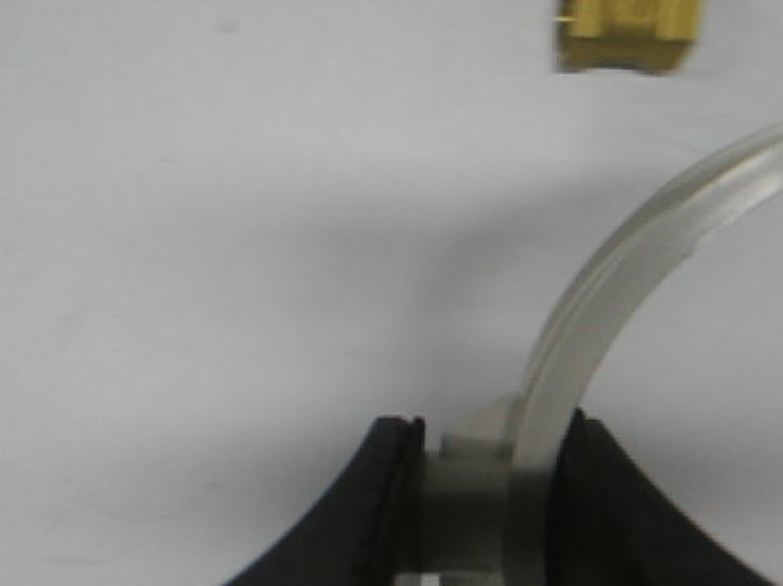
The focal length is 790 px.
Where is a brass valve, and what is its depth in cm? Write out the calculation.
Location: (632, 4)
Edge pixels: (562, 5), (703, 5)
Apparent size = 703 - 562 = 141 px
Actual size ≈ 3.7 cm
Depth = focal length * actual size / apparent size = 790 * 3.7 / 141 = 20.7 cm
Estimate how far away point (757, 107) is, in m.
0.234
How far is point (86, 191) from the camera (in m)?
0.214
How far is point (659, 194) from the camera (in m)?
0.116
